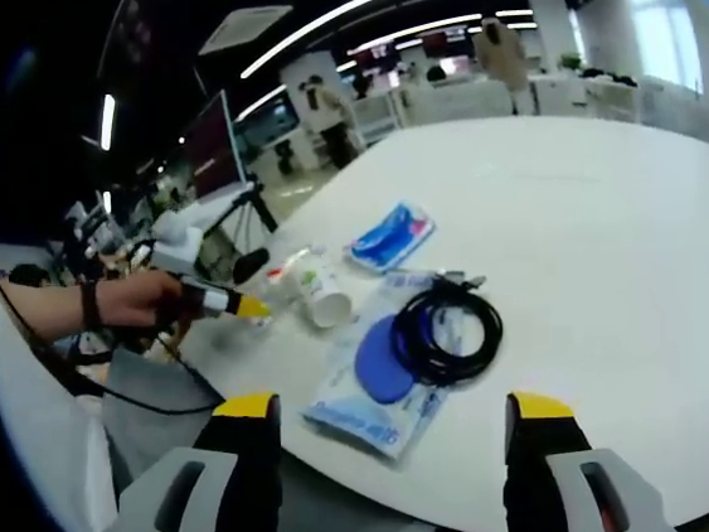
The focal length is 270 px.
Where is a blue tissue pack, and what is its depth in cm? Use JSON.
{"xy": [380, 250], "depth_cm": 39.6}
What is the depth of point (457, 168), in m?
0.567
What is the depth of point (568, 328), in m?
0.220
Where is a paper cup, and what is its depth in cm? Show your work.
Position in the image: (311, 277)
Edges: (301, 299), (337, 277)
Size in the image = sqrt((337 - 301)**2 + (299 - 277)**2) = 42 px
True size ~ 5.1 cm
Depth = focal length * true size / size in the image = 270 * 5.1 / 42 = 32.8 cm
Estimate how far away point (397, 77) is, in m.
2.848
